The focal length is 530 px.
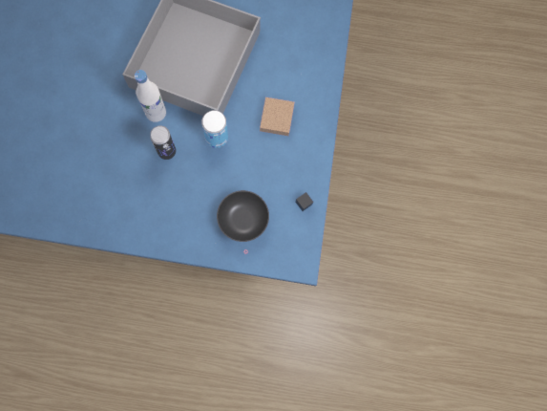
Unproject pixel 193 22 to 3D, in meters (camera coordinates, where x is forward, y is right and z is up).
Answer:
(1.597, -0.246, 0.561)

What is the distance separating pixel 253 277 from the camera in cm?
223.1

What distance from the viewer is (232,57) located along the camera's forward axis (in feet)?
5.165

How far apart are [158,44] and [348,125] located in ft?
3.581

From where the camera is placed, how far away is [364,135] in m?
2.405

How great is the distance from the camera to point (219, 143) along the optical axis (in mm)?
1475

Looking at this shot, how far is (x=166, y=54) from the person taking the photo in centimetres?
156.8

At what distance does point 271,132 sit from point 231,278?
0.893m

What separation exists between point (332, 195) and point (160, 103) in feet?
3.548

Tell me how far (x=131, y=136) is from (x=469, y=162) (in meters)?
1.557

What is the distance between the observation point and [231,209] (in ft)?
4.793

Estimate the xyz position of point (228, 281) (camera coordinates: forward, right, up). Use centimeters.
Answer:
(222.3, -18.9, -31.9)

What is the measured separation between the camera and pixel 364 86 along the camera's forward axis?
8.076 feet

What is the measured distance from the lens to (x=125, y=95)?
5.033 ft

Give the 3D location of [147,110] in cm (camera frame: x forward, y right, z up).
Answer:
(144.0, -34.9, 26.3)

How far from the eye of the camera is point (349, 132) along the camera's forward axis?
2405 mm

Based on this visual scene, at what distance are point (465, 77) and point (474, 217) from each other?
2.168ft

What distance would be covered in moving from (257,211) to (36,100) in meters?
0.733
